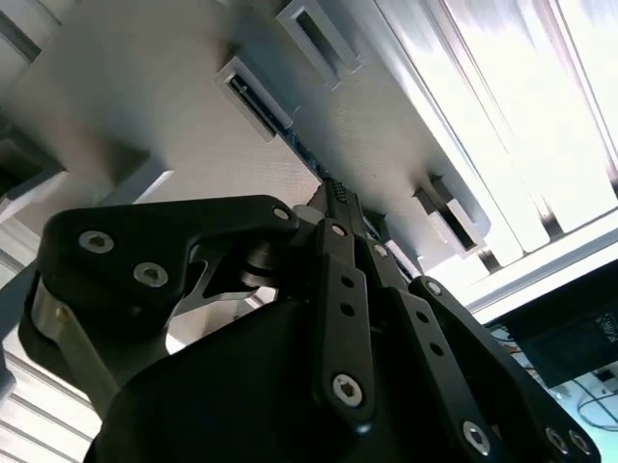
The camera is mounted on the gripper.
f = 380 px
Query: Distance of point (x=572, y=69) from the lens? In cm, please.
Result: approx. 17.7 centimeters
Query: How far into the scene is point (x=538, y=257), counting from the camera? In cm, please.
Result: approx. 23.1 centimeters
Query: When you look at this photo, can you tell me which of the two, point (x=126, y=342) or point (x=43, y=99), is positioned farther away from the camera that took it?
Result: point (x=43, y=99)
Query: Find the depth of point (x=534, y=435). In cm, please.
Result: approx. 7.8 centimeters
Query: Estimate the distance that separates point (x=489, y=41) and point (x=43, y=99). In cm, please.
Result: approx. 21.1 centimeters
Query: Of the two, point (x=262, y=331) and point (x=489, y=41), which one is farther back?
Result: point (x=489, y=41)
